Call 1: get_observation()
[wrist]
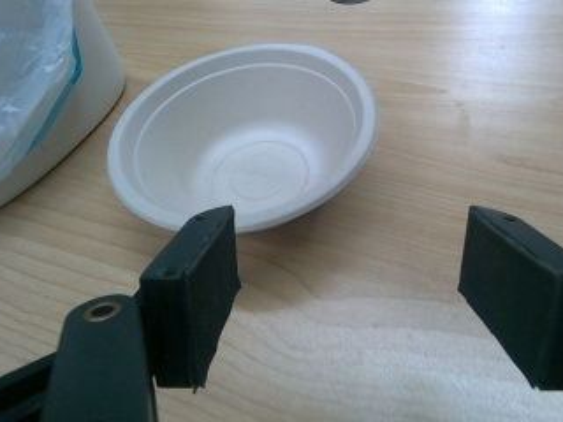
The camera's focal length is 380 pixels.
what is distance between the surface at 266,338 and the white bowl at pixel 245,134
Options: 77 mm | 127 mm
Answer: 127 mm
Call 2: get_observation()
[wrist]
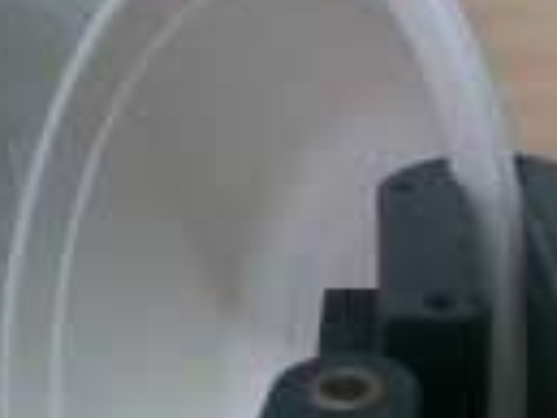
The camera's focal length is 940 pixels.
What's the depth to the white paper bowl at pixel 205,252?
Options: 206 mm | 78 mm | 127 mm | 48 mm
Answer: 206 mm
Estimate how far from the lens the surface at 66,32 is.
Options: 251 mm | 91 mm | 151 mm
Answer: 251 mm
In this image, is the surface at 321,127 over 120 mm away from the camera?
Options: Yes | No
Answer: Yes
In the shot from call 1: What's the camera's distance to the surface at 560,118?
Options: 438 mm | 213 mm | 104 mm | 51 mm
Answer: 213 mm
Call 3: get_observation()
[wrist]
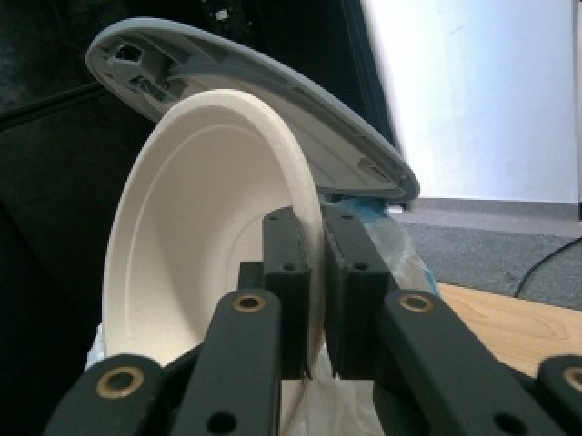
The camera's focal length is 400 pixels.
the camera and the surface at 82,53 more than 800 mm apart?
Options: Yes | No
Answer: Yes
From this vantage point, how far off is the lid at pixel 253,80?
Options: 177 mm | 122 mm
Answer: 177 mm
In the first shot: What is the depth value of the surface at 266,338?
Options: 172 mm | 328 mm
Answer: 172 mm
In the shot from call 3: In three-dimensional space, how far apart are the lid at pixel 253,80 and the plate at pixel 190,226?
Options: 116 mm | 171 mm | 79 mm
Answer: 79 mm
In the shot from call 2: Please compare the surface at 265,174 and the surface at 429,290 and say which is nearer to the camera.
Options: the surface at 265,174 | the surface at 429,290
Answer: the surface at 429,290
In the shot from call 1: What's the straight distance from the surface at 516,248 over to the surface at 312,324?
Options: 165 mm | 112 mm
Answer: 112 mm
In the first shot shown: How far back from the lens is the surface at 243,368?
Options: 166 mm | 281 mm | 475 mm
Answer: 166 mm
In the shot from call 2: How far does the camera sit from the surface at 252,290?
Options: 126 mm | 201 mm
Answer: 201 mm
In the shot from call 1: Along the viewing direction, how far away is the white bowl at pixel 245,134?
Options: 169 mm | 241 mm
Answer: 241 mm
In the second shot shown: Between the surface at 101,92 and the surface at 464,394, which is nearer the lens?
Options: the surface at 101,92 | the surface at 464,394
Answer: the surface at 464,394
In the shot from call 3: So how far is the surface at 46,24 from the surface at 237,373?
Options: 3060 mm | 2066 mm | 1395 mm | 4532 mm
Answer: 1395 mm
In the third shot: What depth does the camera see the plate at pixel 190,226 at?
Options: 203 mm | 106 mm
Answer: 203 mm
